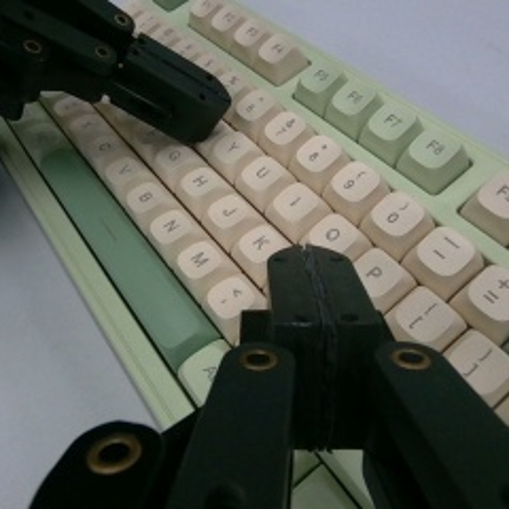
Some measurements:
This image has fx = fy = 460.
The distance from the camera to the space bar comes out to 140 mm.
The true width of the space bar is 17 mm.
